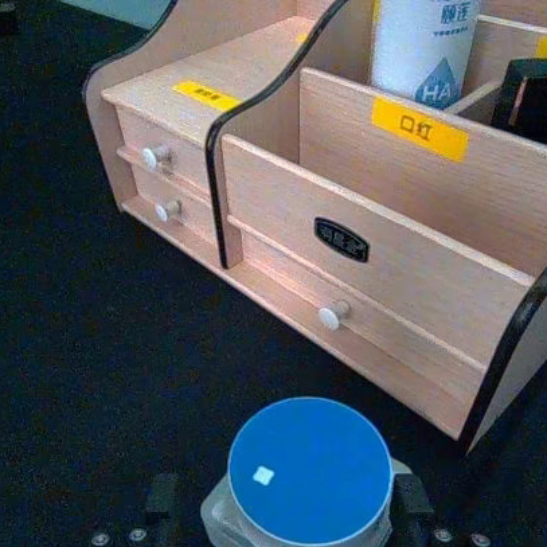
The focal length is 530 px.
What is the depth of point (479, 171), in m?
0.230
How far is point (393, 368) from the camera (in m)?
0.261
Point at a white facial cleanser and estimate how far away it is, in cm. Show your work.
Pixel: (426, 40)
Endpoints: (373, 50), (470, 55)
Size in pixels = sqrt((470 - 373)**2 + (55 - 50)**2) = 97 px
True size ~ 4.4 cm
Distance = focal length * true size / size in pixels = 530 * 4.4 / 97 = 24.0 cm
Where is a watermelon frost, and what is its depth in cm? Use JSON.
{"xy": [308, 491], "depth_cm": 16.3}
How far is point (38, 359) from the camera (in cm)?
28.8
